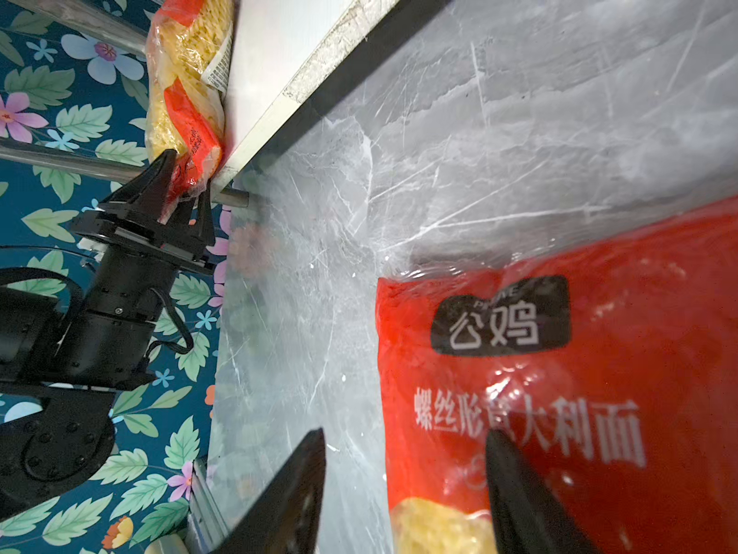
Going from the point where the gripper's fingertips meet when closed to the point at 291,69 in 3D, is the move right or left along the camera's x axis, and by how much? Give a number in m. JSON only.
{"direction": "left", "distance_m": 0.058}

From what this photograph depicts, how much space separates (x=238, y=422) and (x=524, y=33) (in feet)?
1.530

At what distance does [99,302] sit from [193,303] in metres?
0.315

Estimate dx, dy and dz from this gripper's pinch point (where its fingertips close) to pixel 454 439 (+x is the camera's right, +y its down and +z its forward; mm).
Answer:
(20, 5, 12)

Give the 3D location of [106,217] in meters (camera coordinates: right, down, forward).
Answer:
(-0.209, -0.046, 0.274)

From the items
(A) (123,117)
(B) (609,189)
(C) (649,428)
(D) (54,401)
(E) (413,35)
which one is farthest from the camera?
(A) (123,117)

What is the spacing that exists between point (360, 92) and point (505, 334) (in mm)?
229

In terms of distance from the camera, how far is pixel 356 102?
25.6 centimetres

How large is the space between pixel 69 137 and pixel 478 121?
0.601 metres

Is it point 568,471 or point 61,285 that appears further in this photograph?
point 61,285

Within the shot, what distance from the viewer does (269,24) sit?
0.796 feet

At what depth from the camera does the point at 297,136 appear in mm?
348

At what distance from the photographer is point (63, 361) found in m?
0.272

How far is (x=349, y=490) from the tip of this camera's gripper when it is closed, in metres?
0.161

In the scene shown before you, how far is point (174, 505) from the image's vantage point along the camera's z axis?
1.869 feet

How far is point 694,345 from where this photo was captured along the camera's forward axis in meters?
0.062

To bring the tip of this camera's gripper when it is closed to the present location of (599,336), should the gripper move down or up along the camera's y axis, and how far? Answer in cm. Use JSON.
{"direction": "up", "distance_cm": 3.3}

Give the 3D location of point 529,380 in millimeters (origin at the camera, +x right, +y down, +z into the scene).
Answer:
(48, 29, 87)

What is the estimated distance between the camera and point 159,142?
32.0 centimetres

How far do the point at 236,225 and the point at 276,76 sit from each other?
1.087 ft

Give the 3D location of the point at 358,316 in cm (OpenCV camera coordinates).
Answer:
(-0.6, 2.7, 23.2)

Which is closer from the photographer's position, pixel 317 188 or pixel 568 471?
pixel 568 471

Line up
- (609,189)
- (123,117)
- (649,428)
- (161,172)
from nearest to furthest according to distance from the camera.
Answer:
1. (649,428)
2. (609,189)
3. (161,172)
4. (123,117)

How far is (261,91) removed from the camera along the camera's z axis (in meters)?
0.243

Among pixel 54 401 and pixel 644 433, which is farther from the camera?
pixel 54 401

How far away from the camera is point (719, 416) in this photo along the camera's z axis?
57 mm

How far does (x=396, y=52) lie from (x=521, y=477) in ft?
0.810
